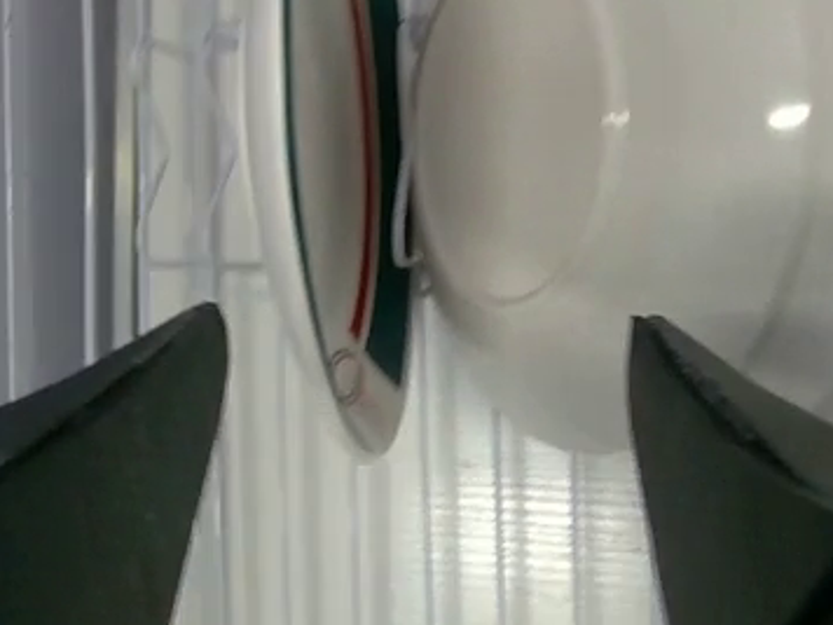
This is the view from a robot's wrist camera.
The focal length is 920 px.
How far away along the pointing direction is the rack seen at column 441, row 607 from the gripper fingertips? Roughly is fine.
4 cm forward.
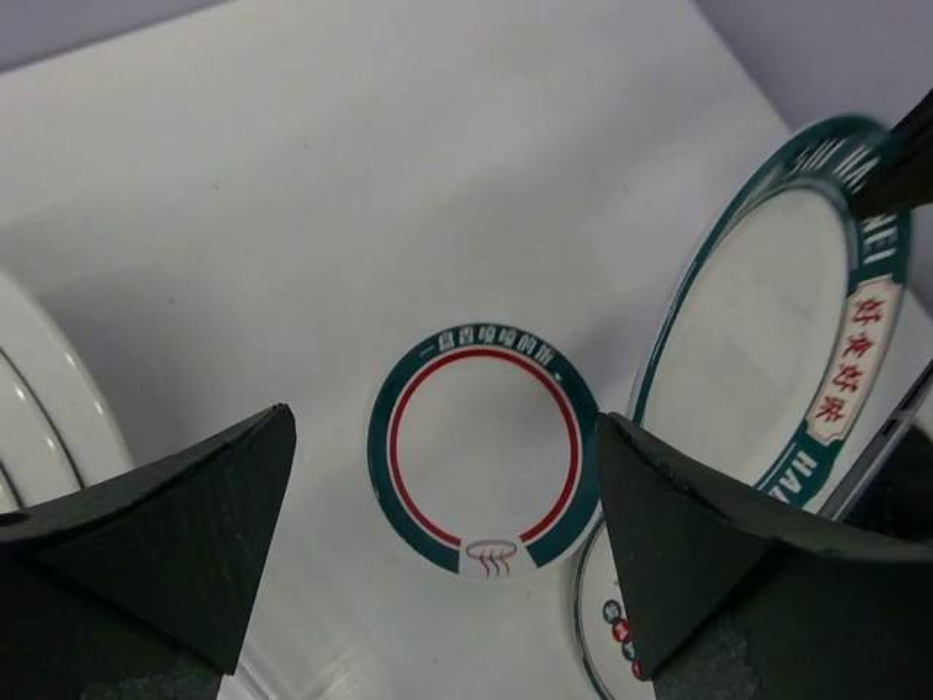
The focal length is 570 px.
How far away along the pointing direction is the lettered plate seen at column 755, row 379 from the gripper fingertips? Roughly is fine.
8 cm forward.
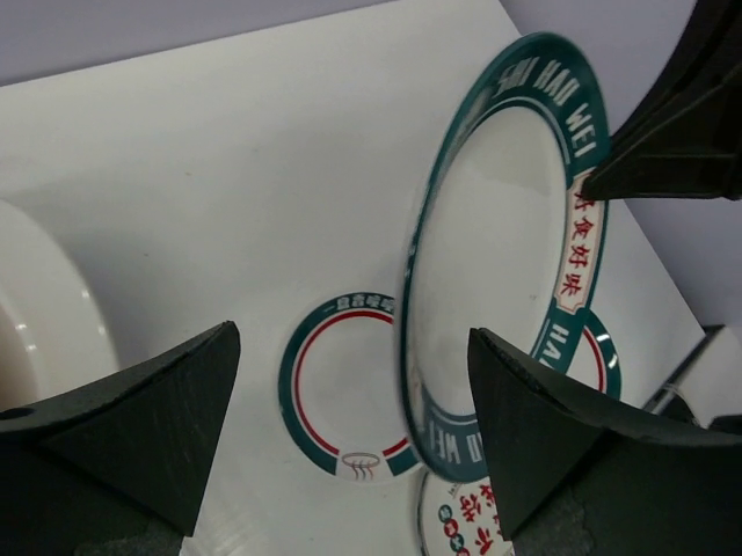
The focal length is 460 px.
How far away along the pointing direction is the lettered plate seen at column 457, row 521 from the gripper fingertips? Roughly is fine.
3 cm forward.
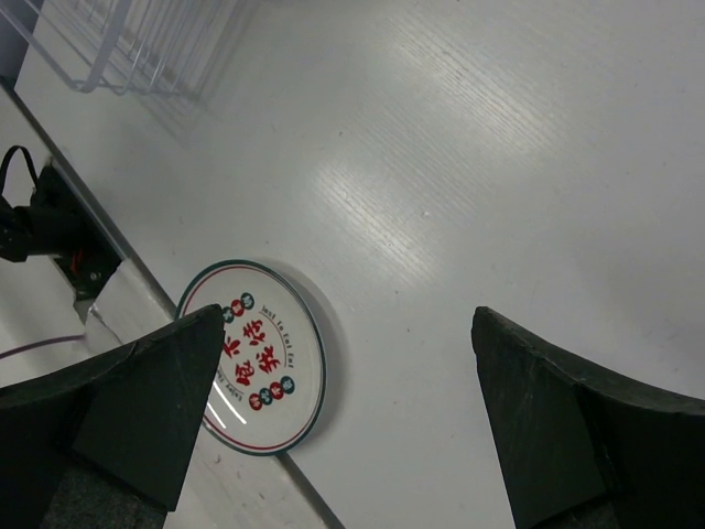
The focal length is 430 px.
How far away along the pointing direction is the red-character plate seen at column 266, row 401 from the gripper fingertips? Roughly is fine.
9 cm forward.
